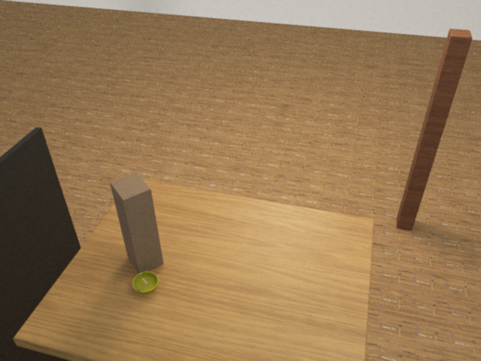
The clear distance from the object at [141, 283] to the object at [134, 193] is 6 millimeters.
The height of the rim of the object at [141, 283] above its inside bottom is 13 millimeters.
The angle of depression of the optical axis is 38 degrees.
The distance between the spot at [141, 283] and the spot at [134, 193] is 242 millimeters.
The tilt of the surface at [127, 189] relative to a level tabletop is 0 degrees.
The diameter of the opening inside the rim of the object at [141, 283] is 56 millimeters.
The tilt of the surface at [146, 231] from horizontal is 90 degrees.
